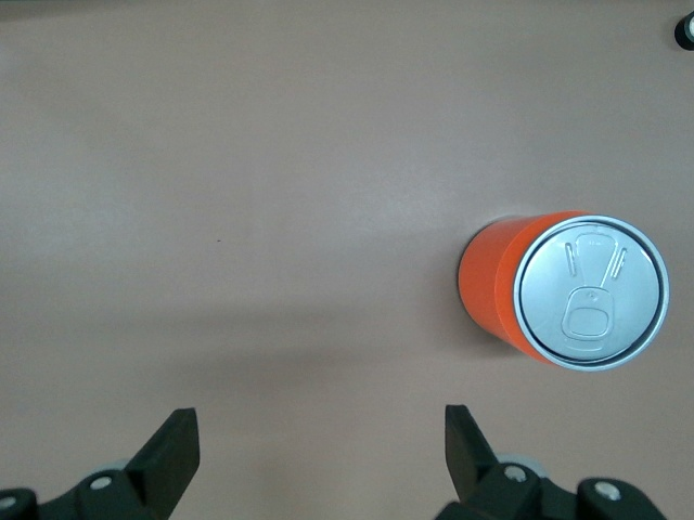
[INFO] the orange can estimated length: 251mm
[INFO] the orange can span across: 162mm
[INFO] lens-to-orange can distance: 438mm
